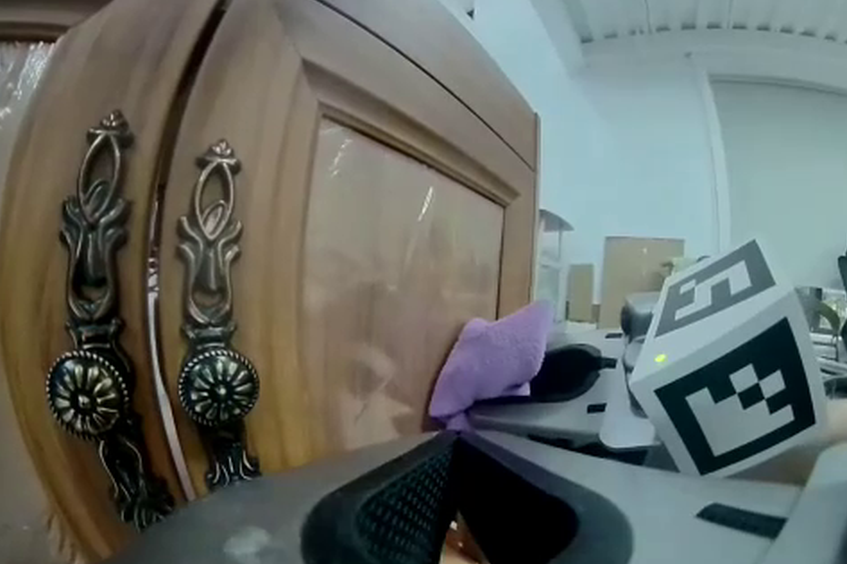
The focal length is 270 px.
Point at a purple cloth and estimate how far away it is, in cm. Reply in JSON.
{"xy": [495, 358], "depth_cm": 16.0}
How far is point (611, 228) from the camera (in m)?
1.908
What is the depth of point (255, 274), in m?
0.080
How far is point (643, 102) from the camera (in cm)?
160.8
